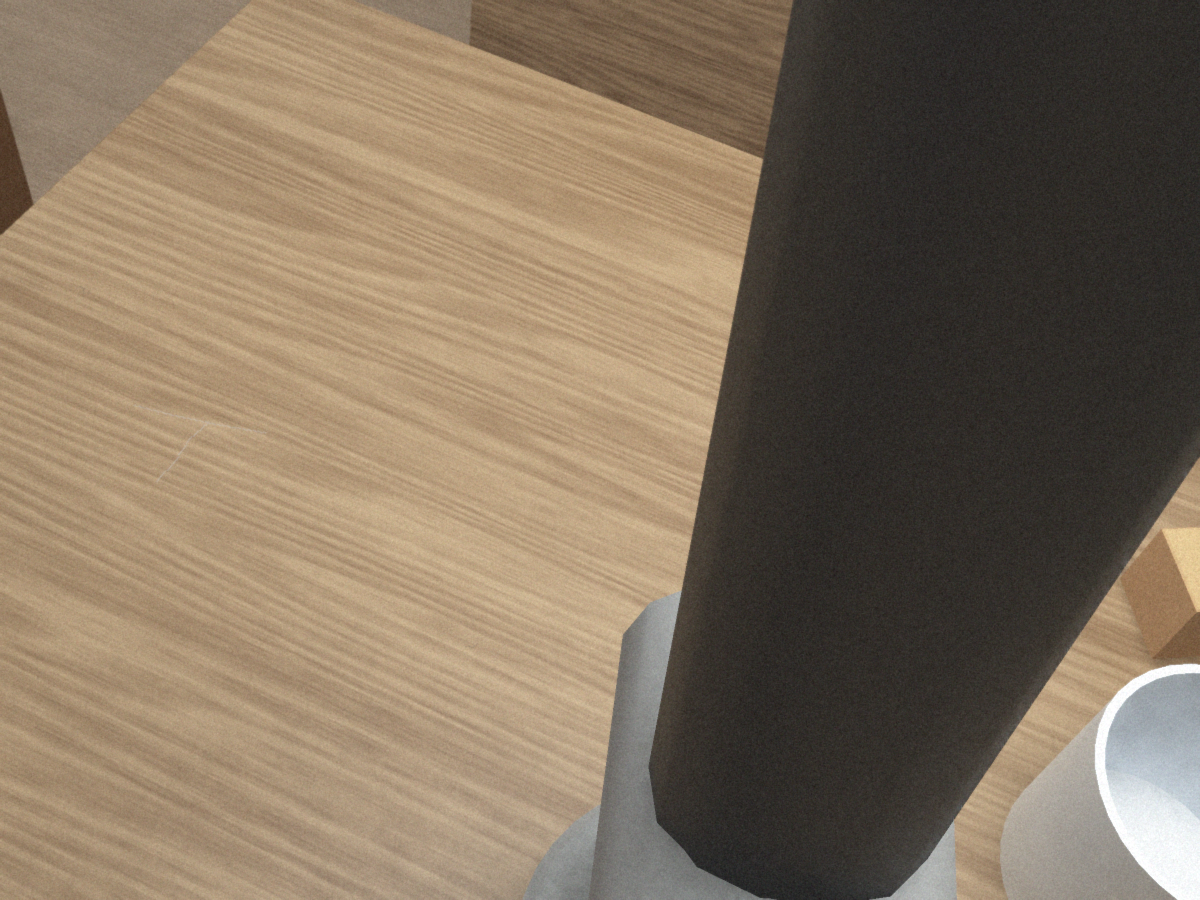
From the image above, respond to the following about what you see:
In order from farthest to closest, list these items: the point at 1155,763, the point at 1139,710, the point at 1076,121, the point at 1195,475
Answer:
the point at 1195,475
the point at 1155,763
the point at 1139,710
the point at 1076,121

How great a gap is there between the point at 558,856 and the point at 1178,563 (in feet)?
0.863

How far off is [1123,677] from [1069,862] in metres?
0.121

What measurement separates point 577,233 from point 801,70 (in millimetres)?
493

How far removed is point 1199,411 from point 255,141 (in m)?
0.561

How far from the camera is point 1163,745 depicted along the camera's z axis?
1.563 ft

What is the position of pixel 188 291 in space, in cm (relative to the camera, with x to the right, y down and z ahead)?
(-17.7, -6.8, 58.3)

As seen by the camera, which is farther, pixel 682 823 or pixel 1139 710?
pixel 1139 710

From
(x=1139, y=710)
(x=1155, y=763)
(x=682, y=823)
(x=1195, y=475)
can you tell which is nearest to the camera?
(x=682, y=823)

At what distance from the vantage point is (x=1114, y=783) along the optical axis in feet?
1.622

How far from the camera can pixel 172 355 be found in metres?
0.562

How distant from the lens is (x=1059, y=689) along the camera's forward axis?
1.705 feet

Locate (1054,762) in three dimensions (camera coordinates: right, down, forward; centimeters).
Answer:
(15.3, 10.5, 45.7)

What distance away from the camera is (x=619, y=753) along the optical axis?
32.4cm

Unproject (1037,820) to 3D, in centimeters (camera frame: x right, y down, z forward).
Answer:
(14.5, 12.3, 44.9)

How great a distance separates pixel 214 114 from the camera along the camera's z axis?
650mm

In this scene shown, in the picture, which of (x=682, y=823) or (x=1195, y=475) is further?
(x=1195, y=475)

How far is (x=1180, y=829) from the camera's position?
48.7cm

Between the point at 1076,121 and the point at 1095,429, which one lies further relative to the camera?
the point at 1095,429

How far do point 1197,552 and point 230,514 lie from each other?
1.214 feet

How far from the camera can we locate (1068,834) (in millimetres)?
426

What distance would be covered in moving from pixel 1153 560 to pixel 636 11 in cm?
59.7

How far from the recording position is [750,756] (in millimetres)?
235
